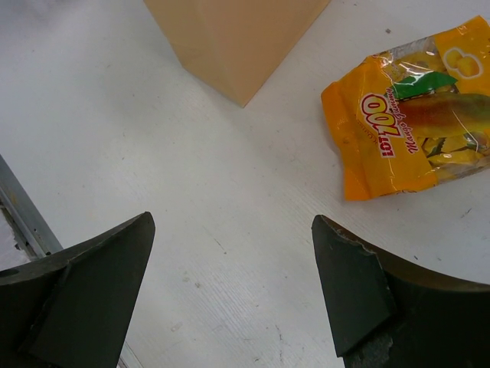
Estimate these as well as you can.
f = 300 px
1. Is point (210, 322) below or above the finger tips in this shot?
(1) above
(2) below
(2)
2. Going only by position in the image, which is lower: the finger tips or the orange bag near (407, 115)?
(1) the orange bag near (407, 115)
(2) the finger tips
(2)
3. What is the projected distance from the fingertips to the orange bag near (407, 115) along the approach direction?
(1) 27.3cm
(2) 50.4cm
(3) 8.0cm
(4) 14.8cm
(4)
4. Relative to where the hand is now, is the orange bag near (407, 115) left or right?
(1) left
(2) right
(2)
